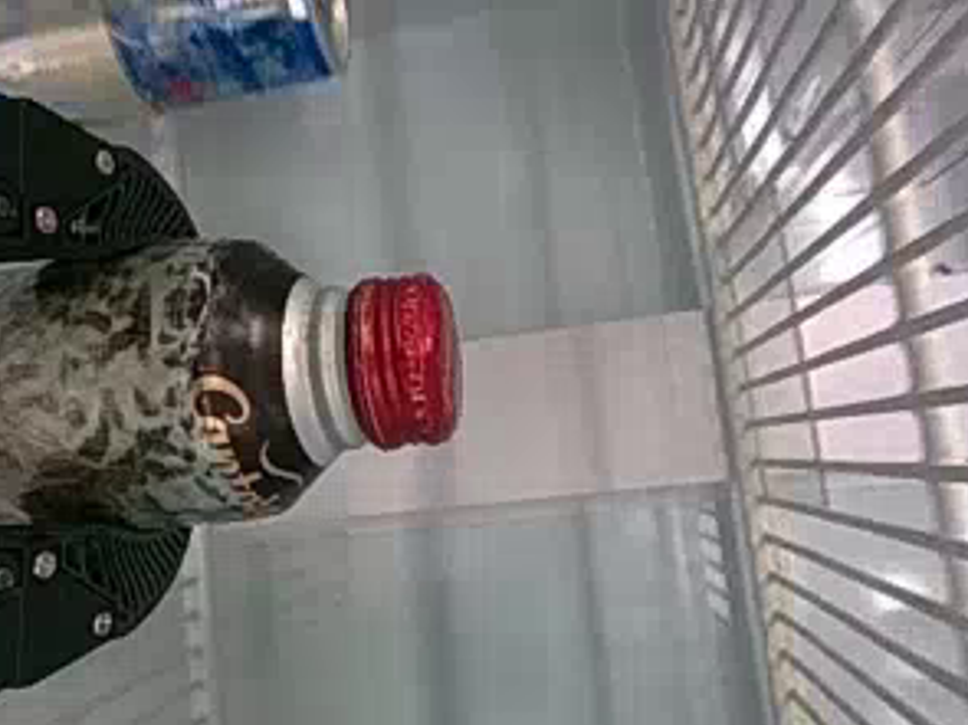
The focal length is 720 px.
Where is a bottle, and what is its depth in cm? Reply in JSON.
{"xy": [139, 392], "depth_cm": 12.4}
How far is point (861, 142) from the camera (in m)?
0.18
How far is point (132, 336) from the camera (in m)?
0.13
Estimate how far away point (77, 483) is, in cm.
13.4
